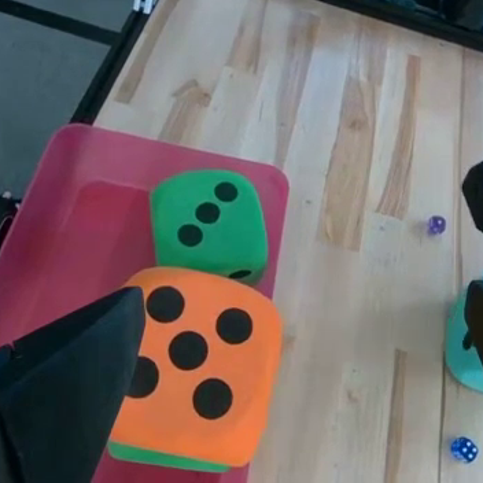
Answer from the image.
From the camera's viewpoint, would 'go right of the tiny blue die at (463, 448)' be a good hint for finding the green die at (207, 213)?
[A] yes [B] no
B
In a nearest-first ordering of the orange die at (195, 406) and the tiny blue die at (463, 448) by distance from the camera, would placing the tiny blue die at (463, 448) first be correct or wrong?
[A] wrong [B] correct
A
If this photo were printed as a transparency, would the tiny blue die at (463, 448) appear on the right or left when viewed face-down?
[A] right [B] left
B
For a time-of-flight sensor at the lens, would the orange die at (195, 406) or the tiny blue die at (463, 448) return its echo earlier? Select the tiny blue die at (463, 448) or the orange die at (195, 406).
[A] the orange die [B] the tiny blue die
A
